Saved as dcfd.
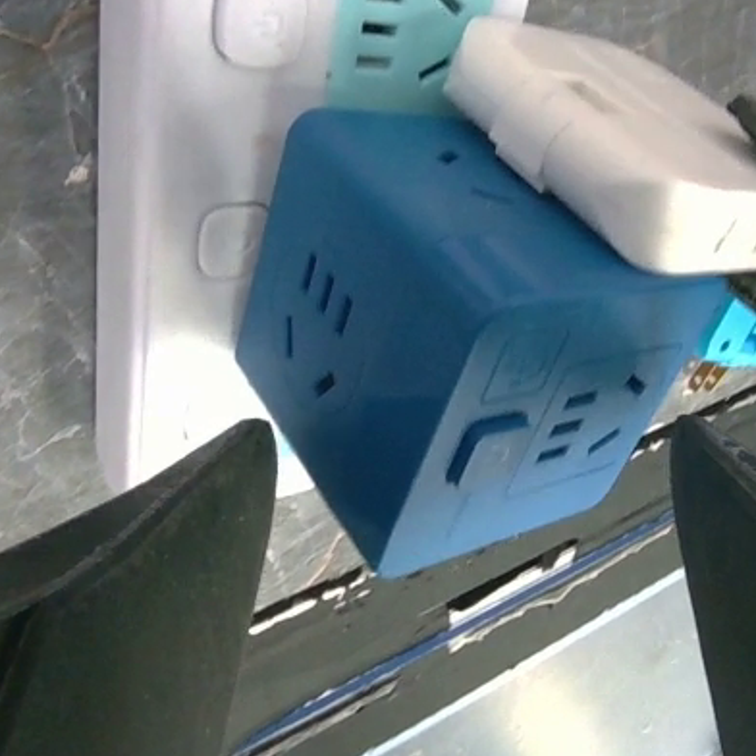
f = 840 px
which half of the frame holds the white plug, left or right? right
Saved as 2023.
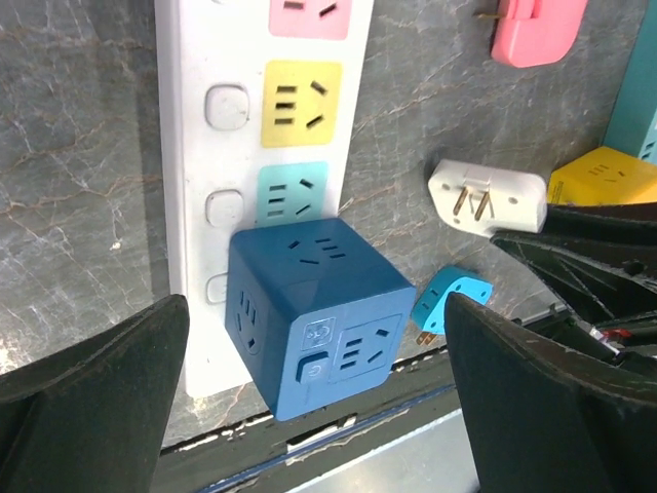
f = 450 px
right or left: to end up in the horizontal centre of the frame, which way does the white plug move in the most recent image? left
